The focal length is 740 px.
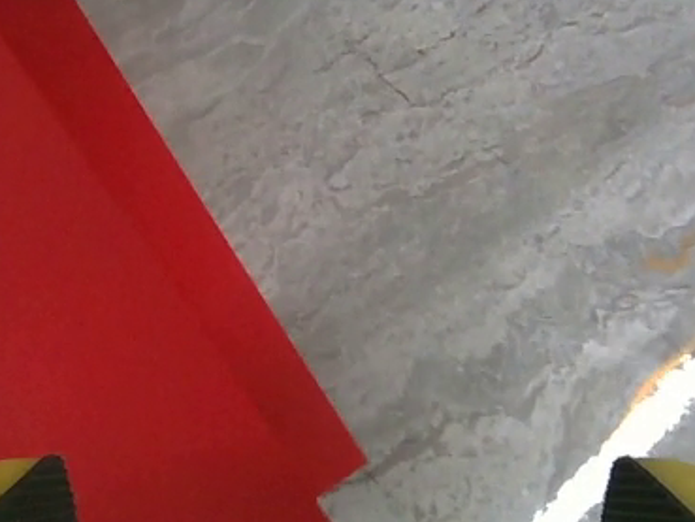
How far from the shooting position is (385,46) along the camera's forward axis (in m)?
0.169

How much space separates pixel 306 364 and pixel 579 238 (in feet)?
0.220

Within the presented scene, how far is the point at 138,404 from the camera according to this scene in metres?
0.113

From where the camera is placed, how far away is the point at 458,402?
160 mm

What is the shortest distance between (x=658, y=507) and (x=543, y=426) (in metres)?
0.080

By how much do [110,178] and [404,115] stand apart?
0.218 ft

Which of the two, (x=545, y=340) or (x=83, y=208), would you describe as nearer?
(x=83, y=208)

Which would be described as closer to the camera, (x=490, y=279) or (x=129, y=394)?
(x=129, y=394)

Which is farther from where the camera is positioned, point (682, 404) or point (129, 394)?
point (682, 404)

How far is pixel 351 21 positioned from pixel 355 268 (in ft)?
0.189

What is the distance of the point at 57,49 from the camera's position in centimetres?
15.8

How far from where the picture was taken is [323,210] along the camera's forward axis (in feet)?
0.533

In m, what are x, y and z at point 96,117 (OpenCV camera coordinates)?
(-0.055, -0.031, 0.158)

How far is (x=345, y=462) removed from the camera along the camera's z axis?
6.12 inches

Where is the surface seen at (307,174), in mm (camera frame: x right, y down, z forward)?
(-9, -19, 163)

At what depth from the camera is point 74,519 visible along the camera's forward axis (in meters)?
0.096

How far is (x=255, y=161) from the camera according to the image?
162 millimetres

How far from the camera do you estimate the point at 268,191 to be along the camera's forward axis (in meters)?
0.162

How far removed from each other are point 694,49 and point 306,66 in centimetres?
9.4

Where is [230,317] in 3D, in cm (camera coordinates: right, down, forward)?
(-2.5, 1.2, 15.7)

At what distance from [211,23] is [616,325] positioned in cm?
11.3
